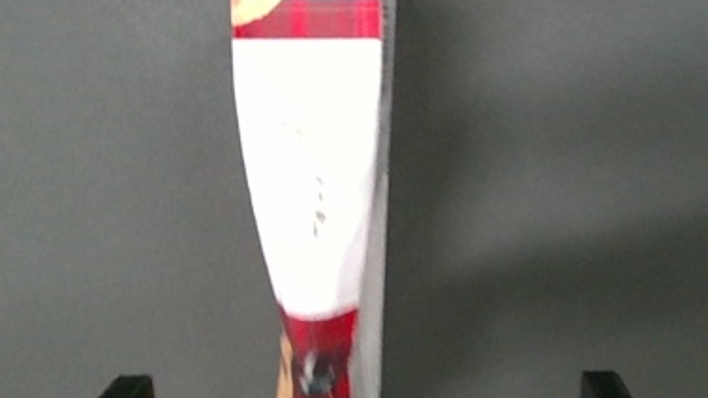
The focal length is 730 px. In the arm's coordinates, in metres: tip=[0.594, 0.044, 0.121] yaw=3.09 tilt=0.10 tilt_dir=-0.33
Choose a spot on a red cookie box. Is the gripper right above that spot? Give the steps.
Red cookie box: at (314, 267)
Where the gripper would land: (411, 239)
Offset right in the image ~ -0.015 m
Offset up in the image ~ 0.018 m (measured in the arm's xy plane; from this camera angle, the point appears below the landing spot)
Image right, in the arm's axes = (cos(yaw), sin(yaw)) = (cos(3.09), sin(3.09)) = (-0.999, 0.052)
Image up, in the arm's axes = (-sin(yaw), cos(yaw)) = (-0.052, -0.999)
Move = offset right * image right + offset up * image up = -0.015 * (-0.999, 0.052) + 0.018 * (-0.052, -0.999) = (0.014, -0.019) m
Goal = tip + move = (0.594, 0.044) + (0.014, -0.019) = (0.608, 0.025) m
Distance to move = sqrt(0.014**2 + (-0.019)**2) = 0.024 m
Lined up (within 0.02 m)? 0.024 >= 0.02, so no
